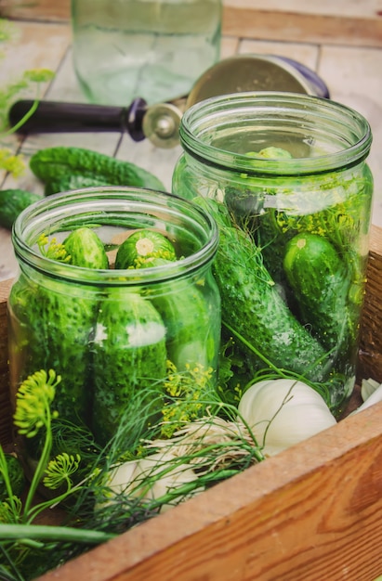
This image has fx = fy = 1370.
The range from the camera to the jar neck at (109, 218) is 25 in.
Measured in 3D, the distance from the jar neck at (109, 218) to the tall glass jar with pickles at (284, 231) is 3 in.
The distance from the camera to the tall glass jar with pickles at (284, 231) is 25 in.
